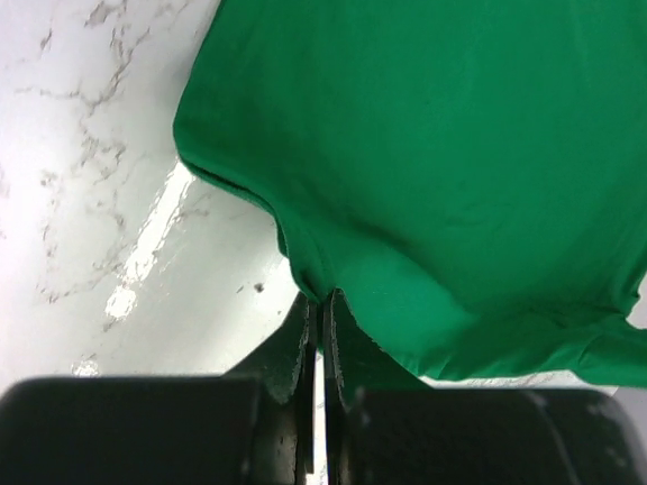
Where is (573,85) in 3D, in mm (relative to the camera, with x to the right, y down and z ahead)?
(184, -115, 319)

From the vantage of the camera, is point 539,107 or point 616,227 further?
point 616,227

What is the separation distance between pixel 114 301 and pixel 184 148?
88 mm

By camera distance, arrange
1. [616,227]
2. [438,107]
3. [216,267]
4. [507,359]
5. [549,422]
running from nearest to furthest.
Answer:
[549,422] → [216,267] → [438,107] → [507,359] → [616,227]

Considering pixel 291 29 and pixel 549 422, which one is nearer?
pixel 549 422

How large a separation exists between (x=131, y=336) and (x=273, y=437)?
0.215m

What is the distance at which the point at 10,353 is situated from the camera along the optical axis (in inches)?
8.22

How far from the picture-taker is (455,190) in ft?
1.008

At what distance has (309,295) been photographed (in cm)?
13.1

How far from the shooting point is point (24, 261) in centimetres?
19.3

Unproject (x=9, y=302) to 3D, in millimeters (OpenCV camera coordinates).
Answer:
(-142, 27, 198)

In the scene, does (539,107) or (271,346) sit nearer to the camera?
(271,346)

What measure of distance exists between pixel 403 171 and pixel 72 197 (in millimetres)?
183

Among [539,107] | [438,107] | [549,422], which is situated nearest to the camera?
[549,422]

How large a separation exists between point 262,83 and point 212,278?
0.108 metres

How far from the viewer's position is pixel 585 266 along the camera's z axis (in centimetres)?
45.5

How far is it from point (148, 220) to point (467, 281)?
0.841ft

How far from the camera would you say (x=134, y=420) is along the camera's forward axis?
32 mm

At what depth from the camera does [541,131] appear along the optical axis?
1.067ft

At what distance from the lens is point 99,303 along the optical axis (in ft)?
0.720

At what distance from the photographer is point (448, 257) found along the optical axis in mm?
336

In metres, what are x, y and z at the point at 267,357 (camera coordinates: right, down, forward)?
(-0.011, 0.022, 0.086)

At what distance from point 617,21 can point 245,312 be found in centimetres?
33.0
